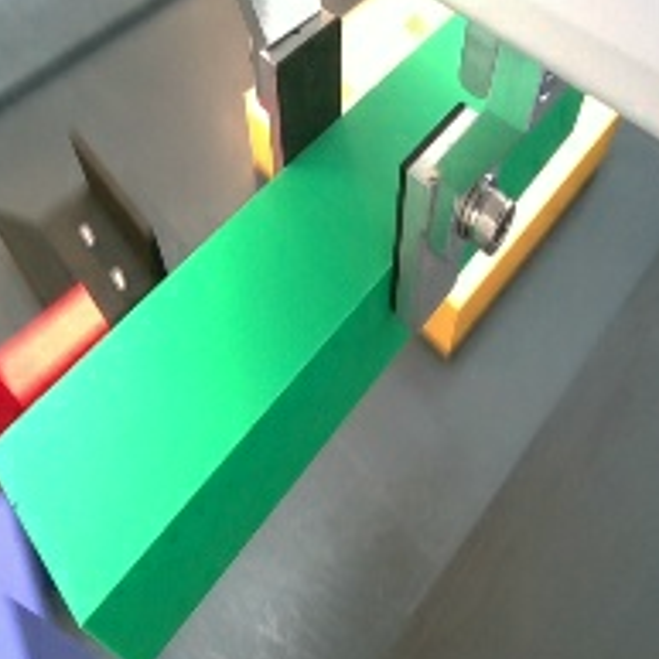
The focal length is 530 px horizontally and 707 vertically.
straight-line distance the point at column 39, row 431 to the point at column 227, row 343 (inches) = 1.6
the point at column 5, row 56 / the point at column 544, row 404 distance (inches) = 22.3
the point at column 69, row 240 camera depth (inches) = 18.0
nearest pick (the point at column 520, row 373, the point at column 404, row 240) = point at column 404, row 240
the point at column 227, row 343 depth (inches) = 4.7
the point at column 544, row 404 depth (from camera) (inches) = 15.2
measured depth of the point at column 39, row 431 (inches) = 4.3
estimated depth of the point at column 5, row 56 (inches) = 21.3
